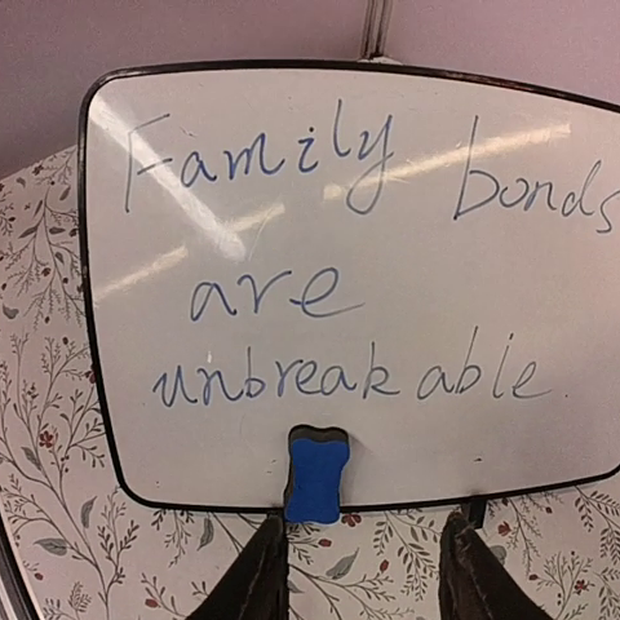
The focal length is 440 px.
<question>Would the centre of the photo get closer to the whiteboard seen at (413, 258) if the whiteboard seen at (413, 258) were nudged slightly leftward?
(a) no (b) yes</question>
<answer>(b) yes</answer>
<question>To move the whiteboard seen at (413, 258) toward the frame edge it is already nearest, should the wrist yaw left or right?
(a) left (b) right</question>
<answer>(a) left</answer>
